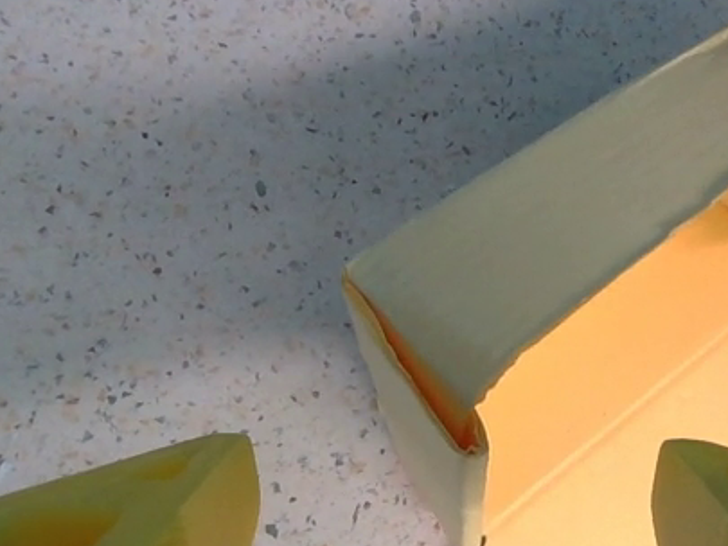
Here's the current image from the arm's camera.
Input: does the camera sit more than 400 mm from point column 250, row 146
Output: No
Input: dist point column 364, row 489 to point column 239, row 157? Tell me briefly.
Output: Roughly 114 mm.
Input: In this image, is point column 168, row 493 over 99 mm away from the camera?
Output: No
Input: Seen from the camera, which is farther off, point column 250, row 509 or point column 364, row 489? Tell me briefly.
Output: Probably point column 364, row 489.
Input: depth of point column 239, row 157
Tell me briefly.
Output: Around 237 mm.
Input: What's the distance from my viewpoint to point column 581, row 184? Tell me briefly.
Output: The depth is 127 mm.
